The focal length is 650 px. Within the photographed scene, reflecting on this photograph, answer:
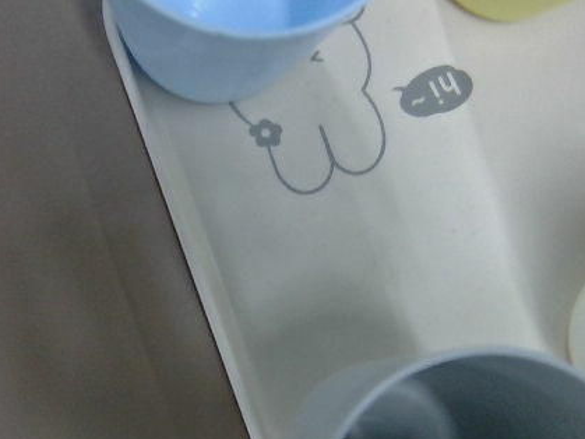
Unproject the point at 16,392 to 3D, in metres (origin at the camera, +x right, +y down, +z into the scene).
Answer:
(-0.086, 0.054, 0.194)

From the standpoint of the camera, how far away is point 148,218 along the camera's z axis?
0.210 metres

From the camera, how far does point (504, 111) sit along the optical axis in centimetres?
24.5

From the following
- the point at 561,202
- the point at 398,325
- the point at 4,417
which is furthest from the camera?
the point at 561,202

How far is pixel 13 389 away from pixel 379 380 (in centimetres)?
11.6

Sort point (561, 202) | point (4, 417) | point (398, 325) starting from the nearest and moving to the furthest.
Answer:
point (4, 417) → point (398, 325) → point (561, 202)

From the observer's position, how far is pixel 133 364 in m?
0.203

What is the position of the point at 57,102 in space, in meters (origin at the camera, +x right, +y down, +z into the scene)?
(-0.076, -0.038, 0.207)

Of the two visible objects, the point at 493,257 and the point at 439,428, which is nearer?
the point at 439,428

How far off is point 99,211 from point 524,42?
0.165 metres

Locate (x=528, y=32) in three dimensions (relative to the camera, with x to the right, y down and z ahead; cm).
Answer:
(8.7, -6.8, 25.0)

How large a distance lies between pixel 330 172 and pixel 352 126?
0.018 meters

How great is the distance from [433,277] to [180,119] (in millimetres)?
103

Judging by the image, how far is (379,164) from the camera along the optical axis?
23.0 cm

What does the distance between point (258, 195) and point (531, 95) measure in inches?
4.29

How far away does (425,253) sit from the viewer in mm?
231

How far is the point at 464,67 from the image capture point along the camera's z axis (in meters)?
0.243

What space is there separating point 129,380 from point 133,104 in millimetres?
90

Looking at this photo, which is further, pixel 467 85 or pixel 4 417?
pixel 467 85

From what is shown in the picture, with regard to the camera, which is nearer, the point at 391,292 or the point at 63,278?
the point at 63,278

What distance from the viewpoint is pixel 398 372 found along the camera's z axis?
0.149 m

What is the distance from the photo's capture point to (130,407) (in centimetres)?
20.2

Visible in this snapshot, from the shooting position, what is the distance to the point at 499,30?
0.248 metres
